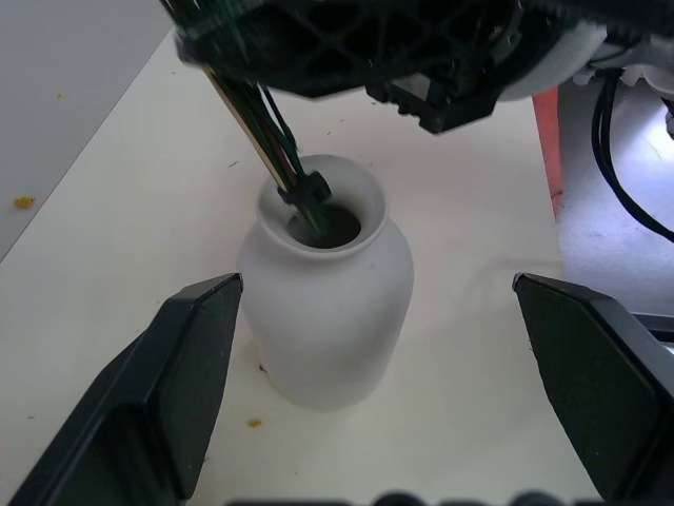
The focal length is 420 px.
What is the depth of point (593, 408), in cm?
7.3
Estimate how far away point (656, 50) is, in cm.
17.0
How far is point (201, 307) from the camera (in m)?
0.077
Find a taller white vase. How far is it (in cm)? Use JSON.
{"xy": [323, 310], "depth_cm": 15.2}
